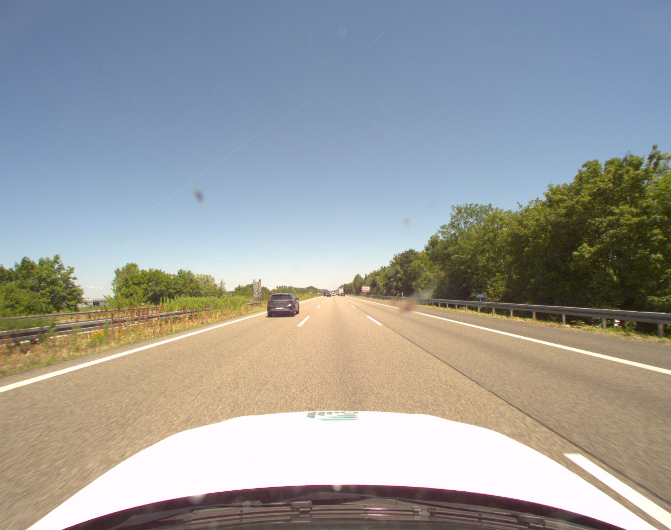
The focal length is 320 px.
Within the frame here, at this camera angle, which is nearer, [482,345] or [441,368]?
[441,368]

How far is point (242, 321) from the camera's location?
1762cm

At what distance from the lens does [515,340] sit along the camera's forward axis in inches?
370

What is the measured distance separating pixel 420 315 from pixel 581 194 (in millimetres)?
9829

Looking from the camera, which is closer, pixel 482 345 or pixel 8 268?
pixel 482 345

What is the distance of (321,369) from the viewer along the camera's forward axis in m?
6.20

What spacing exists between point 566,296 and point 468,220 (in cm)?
1654

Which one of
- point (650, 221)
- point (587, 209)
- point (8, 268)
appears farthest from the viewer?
point (8, 268)

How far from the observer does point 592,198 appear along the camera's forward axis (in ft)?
54.5

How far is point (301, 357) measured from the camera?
7441mm

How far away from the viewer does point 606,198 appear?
16.3 m

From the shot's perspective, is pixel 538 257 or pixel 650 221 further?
pixel 538 257

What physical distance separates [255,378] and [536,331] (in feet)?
33.7

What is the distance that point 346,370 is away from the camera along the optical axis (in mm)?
6060

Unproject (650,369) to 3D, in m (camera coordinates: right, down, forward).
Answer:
(5.76, 1.89, 5.87)

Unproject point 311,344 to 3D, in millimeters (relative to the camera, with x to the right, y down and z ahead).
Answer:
(-715, 2323, 9296)

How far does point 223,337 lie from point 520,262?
2077 centimetres

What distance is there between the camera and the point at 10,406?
426 cm

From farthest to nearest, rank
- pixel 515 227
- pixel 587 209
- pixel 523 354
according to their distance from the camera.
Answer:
pixel 515 227 > pixel 587 209 > pixel 523 354

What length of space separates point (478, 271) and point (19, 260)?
48.4 meters

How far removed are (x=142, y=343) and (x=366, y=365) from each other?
7807 mm

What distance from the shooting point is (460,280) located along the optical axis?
33312mm

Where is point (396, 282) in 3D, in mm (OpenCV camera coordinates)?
(12293, 3594, 64552)
